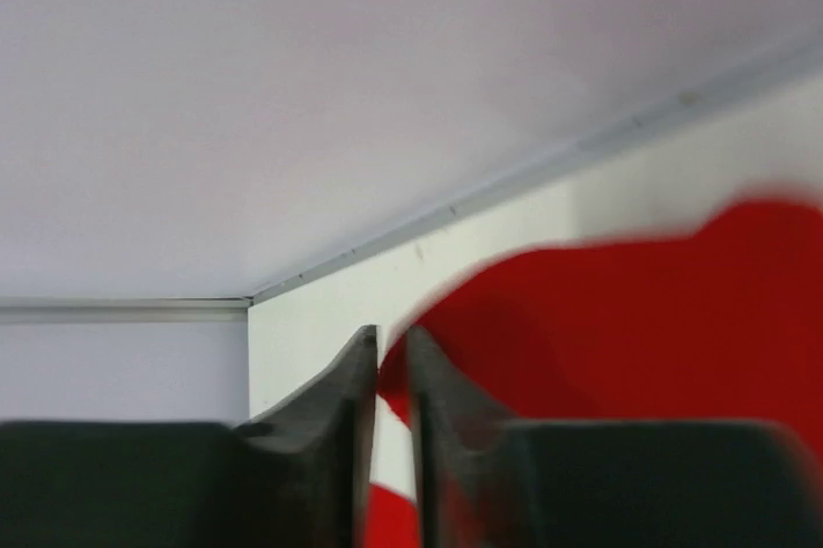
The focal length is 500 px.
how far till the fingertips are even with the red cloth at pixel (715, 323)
about 2.4 centimetres
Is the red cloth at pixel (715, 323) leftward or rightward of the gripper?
right
